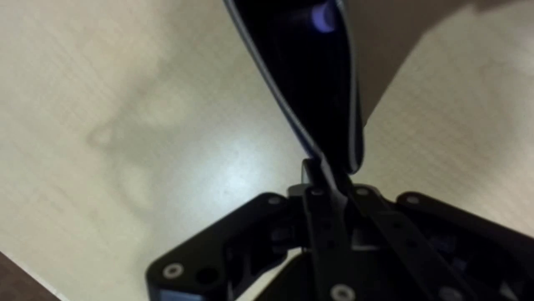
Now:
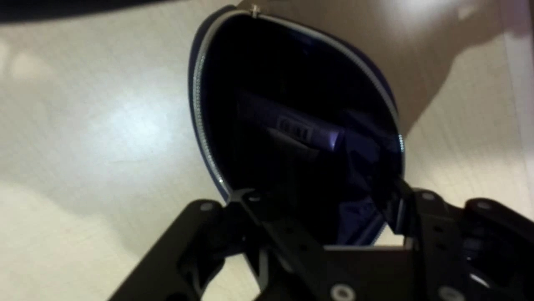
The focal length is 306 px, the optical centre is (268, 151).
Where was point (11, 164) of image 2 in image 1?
[128, 157]
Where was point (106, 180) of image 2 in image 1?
[197, 151]
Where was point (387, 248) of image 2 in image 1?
on the gripper
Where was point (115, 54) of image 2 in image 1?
[182, 31]
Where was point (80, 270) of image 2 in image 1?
hidden
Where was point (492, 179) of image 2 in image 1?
out of view
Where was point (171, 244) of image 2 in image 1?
on the gripper
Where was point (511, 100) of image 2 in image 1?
out of view
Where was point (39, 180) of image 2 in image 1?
[149, 167]
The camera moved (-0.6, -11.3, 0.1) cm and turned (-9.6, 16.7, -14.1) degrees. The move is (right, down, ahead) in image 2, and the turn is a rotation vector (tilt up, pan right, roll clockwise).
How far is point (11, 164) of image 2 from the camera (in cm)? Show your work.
In image 1: (128, 157)
Lens distortion: small
Without the rotation = (128, 157) rotated by (9.6, -16.7, 14.1) degrees = (6, 46)
Disparity in y = 46 - 164 = -118 px
Pixels from centre = 46 - 151 = -105 px
Depth = (focal length · move down - pixels from centre · move ahead) / disparity = (306 · (-11.3) - (-105) · 0.1) / (-118) = (-3457.8 - (-10.5)) / (-118) = -3447.3 / (-118) = 29.2 cm
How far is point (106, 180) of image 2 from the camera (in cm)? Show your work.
In image 1: (197, 151)
Lens distortion: small
Without the rotation = (197, 151) rotated by (9.6, -16.7, 14.1) degrees = (101, 64)
Disparity in y = 64 - 180 = -116 px
Pixels from centre = 64 - 151 = -87 px
Depth = (focal length · move down - pixels from centre · move ahead) / disparity = (306 · (-11.3) - (-87) · 0.1) / (-116) = (-3457.8 - (-8.7)) / (-116) = -3449.1 / (-116) = 29.7 cm
